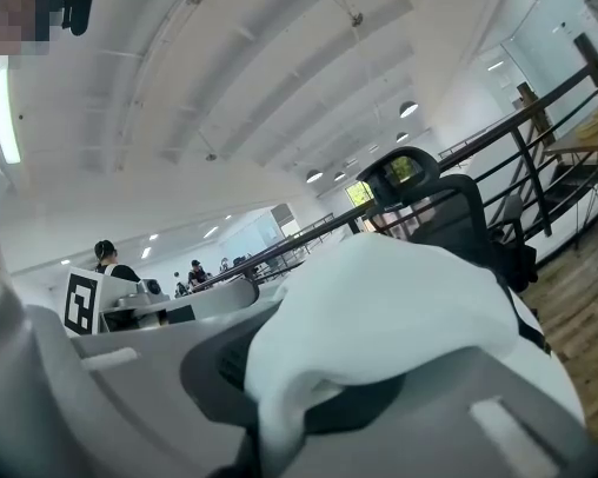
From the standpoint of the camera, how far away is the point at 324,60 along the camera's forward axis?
2.38 meters

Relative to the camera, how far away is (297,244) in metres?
1.60

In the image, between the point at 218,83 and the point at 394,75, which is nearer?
the point at 218,83

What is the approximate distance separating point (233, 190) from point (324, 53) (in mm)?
3727

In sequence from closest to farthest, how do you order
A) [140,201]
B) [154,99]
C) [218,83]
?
[154,99] → [218,83] → [140,201]

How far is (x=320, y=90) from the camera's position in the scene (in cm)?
323.7

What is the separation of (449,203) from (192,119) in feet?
12.19

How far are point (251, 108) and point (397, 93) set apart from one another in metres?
4.61

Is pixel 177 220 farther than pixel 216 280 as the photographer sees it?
Yes

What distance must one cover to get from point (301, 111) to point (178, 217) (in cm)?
381.1

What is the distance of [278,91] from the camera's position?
113.60 inches

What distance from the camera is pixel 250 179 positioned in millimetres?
4879

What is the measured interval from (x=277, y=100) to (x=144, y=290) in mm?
4165

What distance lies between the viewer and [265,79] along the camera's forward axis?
244.5cm

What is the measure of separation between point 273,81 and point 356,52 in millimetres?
1848

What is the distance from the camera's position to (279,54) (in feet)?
6.53

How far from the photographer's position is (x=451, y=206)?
0.44 m

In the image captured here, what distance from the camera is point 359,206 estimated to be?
1.29m

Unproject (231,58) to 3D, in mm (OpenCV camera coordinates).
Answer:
(-1001, -2547, 1671)

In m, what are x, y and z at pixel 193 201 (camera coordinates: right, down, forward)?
(-2.223, -0.732, 3.355)

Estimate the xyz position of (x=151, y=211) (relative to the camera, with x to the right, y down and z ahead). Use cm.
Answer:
(-263.8, -41.5, 260.6)

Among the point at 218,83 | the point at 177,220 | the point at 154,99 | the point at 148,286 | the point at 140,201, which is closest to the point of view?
the point at 148,286
